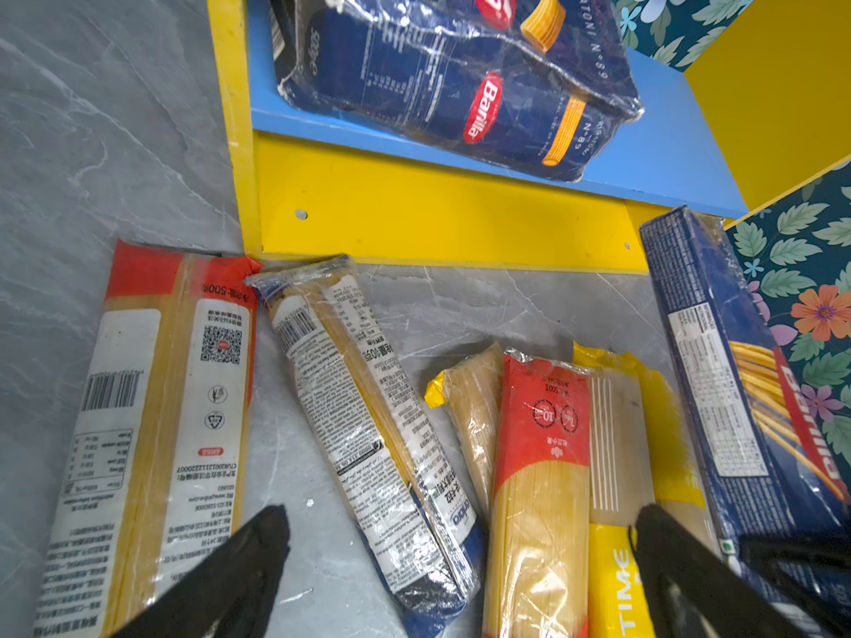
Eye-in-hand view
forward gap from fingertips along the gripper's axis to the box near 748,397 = 103 mm
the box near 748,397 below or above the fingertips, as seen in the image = above
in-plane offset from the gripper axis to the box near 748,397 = right 168 mm, down 42 mm
